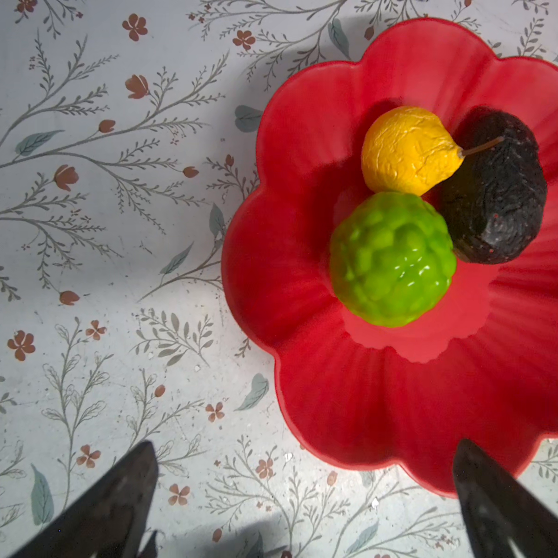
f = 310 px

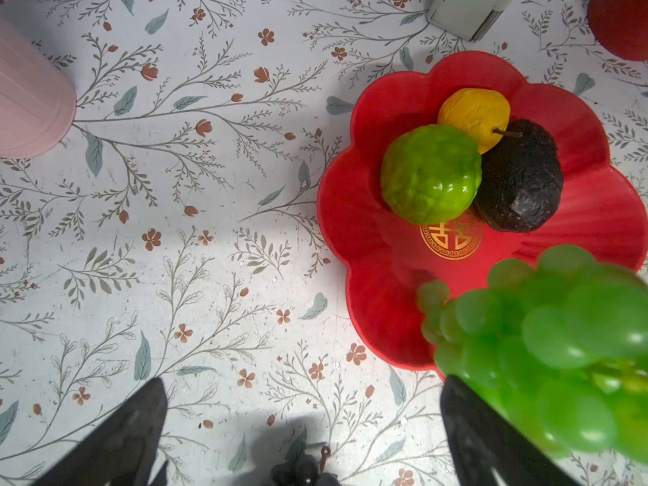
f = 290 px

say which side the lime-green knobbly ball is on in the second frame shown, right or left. Right
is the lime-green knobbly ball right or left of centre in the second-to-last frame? Right
